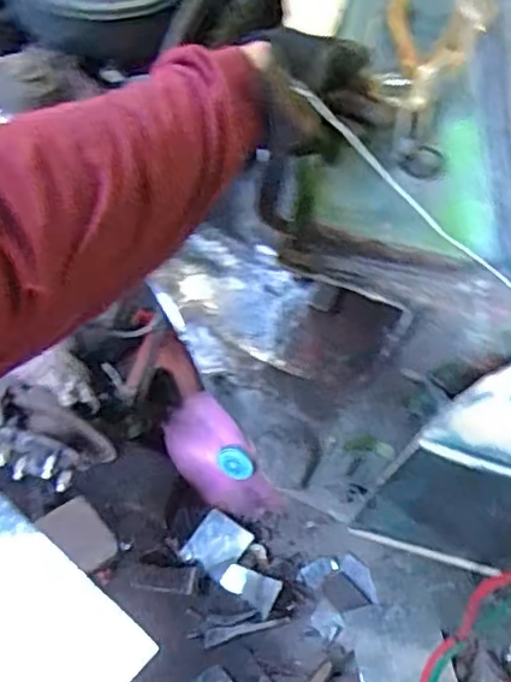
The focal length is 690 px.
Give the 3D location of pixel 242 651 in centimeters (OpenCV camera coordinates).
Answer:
(-2.7, 67.1, 143.5)

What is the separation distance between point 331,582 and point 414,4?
1172 mm

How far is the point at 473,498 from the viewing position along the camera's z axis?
0.70 metres

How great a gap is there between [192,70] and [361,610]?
1243 mm

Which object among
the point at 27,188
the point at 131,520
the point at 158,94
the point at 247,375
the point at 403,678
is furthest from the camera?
the point at 131,520

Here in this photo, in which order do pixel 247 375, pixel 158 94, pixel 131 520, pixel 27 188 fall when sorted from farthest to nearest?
1. pixel 131 520
2. pixel 247 375
3. pixel 158 94
4. pixel 27 188

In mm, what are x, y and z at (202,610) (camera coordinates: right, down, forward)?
(-113, 591, 1472)

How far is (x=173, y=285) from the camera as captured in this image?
28.45 inches

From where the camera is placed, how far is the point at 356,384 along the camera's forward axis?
28.19 inches

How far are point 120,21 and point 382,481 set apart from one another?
2.039ft

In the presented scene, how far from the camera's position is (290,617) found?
146.4 cm

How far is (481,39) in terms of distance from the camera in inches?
26.85

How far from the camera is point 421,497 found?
737 mm

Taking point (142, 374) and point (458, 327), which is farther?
point (142, 374)

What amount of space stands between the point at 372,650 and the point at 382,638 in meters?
0.04

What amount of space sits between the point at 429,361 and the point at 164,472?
1028 millimetres

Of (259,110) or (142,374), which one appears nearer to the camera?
(259,110)

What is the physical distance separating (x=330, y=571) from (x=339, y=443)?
0.79 meters

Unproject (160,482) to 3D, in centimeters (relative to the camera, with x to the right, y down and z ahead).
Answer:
(-20.9, 32.5, 156.3)

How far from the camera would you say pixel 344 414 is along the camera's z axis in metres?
0.78

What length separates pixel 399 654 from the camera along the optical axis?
4.640 feet

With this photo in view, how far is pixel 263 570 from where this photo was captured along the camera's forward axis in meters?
1.53

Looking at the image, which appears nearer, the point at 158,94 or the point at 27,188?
the point at 27,188
